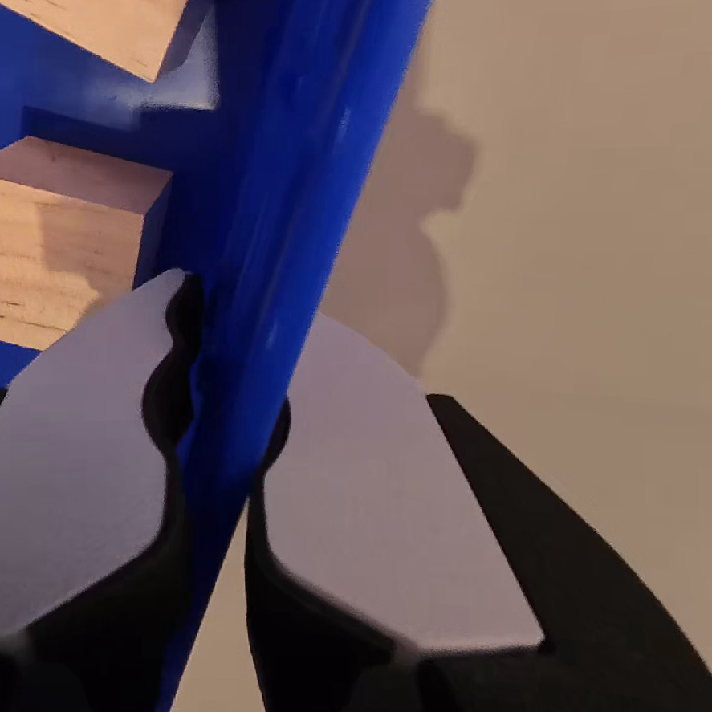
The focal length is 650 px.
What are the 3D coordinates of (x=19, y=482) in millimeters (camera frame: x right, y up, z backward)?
(-41, -15, -72)

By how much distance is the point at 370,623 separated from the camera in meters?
0.067

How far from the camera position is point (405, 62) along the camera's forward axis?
0.221ft

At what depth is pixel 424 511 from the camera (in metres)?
0.080

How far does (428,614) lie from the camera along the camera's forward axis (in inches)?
2.71

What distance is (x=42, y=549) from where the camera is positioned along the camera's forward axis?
65 mm

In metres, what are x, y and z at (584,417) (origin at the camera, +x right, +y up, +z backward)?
(0.063, -0.018, -0.212)

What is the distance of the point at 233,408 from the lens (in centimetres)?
8.9

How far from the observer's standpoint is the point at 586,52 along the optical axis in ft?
0.527

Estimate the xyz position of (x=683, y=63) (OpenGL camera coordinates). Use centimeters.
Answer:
(7.0, 6.7, -16.5)

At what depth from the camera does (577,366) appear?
20.3 centimetres

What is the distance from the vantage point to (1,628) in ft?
0.188
